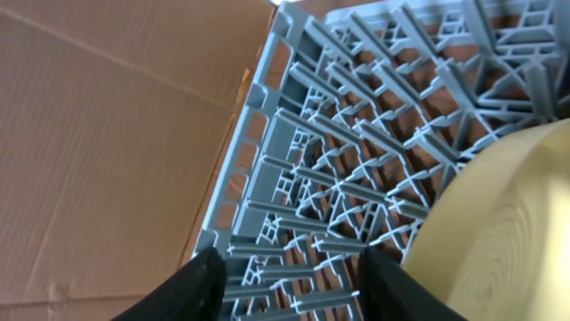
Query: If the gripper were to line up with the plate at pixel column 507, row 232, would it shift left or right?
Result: Right
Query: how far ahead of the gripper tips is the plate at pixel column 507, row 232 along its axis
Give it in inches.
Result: About 2.0 inches
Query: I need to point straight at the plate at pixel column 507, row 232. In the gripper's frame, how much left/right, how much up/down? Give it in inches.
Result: 4.7 inches right and 1.2 inches down
